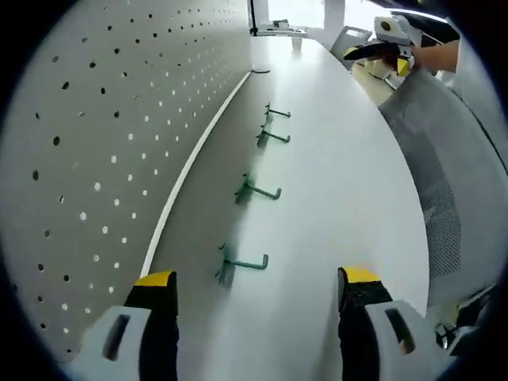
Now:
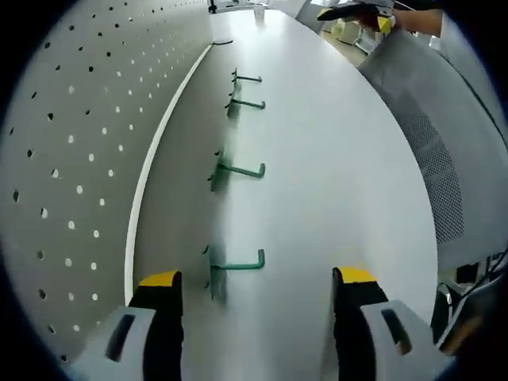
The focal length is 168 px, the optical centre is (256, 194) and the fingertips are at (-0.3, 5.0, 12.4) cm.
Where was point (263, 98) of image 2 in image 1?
[289, 133]
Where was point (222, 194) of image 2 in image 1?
[243, 207]
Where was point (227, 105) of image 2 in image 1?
[258, 135]
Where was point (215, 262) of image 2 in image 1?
[228, 258]
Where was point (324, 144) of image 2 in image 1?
[334, 177]
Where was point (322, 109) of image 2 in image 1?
[339, 146]
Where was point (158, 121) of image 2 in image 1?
[191, 149]
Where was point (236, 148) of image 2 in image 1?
[260, 173]
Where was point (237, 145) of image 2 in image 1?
[262, 170]
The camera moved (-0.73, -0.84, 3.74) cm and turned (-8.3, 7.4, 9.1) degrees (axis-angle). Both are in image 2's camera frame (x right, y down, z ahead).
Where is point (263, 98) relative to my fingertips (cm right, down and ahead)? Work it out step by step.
In image 1: (289, 133)
Lens distortion: too large to triangulate
Depth ≈ 19.5 cm
Right of the camera ≈ 1.0 cm
Down from the camera ≈ -12.5 cm
Offset = (right, down, depth) − fingertips = (1.0, -12.5, 19.5) − (-0.3, 5.0, 12.4) = (1.3, -17.5, 7.1) cm
Is that point where the fingertips would close? no
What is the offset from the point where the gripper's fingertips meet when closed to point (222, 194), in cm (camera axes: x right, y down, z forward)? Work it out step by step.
In image 1: (243, 207)
Lens distortion: small
With the camera's turn undone = (243, 207) rotated by (8.3, -7.4, -9.1) degrees = (221, 186)
Disparity in y = 186 − 194 = -8 px, too small to triangulate
Depth ≈ 14.5 cm
Right of the camera = (x − centre x) × depth ÷ focal length = (222 − 256) × 14.5 ÷ 168 = -2.9 cm
Down from the camera = (y − centre y) × depth ÷ focal length = (194 − 194) × 14.5 ÷ 168 = 0.0 cm
Offset = (right, down, depth) − fingertips = (-2.9, 0.0, 14.5) − (-0.3, 5.0, 12.4) = (-2.6, -5.0, 2.1) cm
Is that point where the fingertips would close? no
